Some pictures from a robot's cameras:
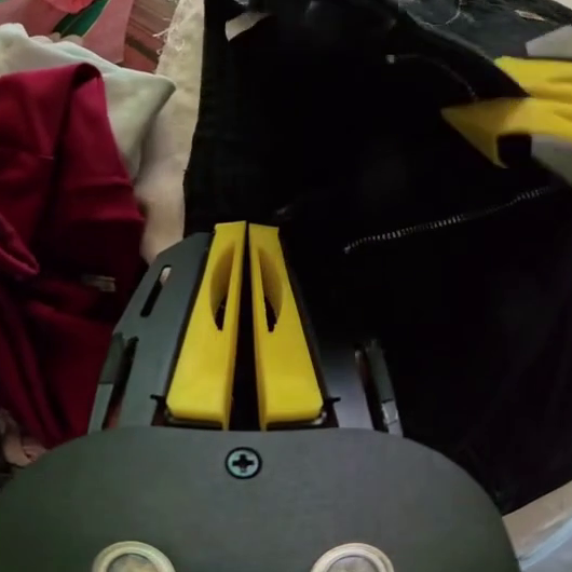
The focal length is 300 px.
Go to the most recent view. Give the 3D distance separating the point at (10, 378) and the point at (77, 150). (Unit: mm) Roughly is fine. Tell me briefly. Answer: Going straight from the point at (10, 378) to the point at (77, 150) covers 189 millimetres.
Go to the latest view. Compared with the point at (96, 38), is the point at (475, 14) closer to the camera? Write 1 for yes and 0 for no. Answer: 1
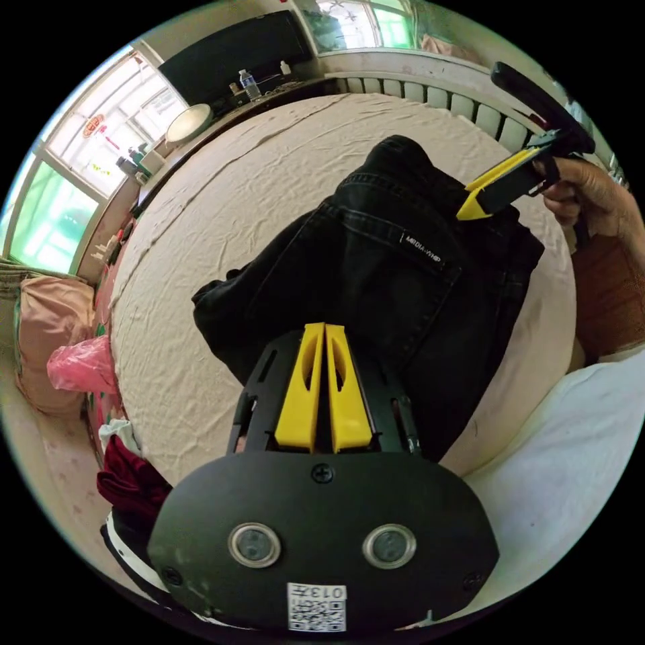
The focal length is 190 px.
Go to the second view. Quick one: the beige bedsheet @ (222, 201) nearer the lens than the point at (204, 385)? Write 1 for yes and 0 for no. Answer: 0
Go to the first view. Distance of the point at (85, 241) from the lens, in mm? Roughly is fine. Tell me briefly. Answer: The point at (85, 241) lies at roughly 198 millimetres from the camera.
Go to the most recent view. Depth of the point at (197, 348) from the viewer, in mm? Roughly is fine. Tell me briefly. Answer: Measured from the camera, the point at (197, 348) is 289 millimetres away.
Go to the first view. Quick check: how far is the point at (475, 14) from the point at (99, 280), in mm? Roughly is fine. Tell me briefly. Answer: The estimated distance from the point at (99, 280) to the point at (475, 14) is 473 millimetres.
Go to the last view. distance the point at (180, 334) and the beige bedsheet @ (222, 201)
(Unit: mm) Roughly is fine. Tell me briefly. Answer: The point at (180, 334) and the beige bedsheet @ (222, 201) are 335 millimetres apart.
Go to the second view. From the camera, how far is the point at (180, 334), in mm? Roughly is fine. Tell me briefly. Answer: The camera is separated from the point at (180, 334) by 306 millimetres.
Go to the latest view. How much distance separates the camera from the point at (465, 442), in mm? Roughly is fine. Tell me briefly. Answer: The point at (465, 442) is at a depth of 171 millimetres.
